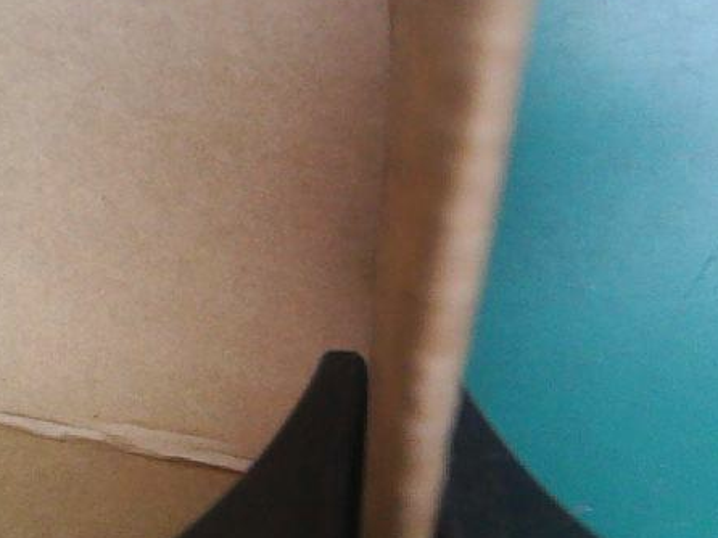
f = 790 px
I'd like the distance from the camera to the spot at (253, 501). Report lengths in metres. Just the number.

0.081

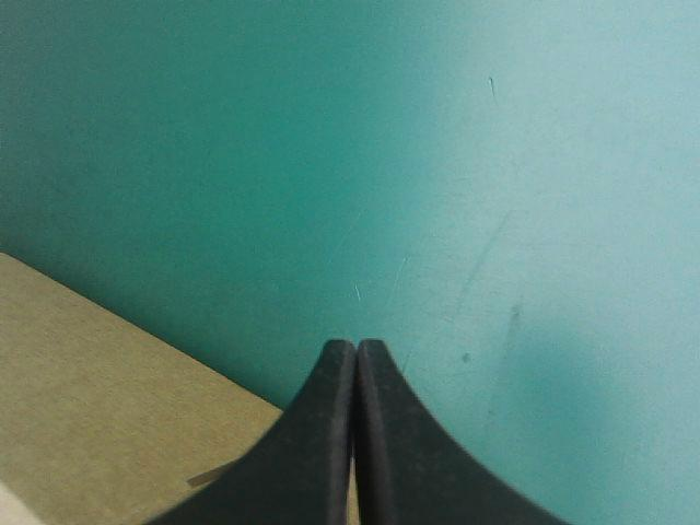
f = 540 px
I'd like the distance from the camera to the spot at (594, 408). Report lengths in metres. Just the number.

0.283

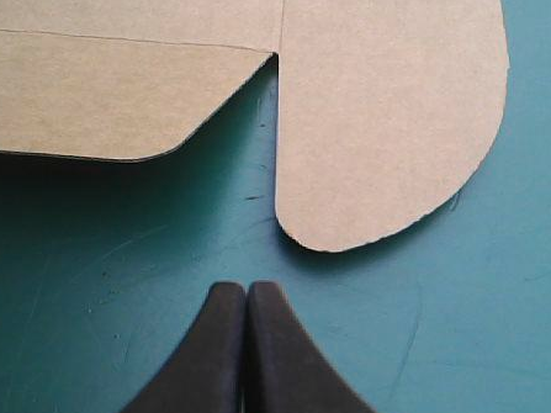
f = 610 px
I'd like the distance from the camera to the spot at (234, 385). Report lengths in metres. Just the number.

0.087

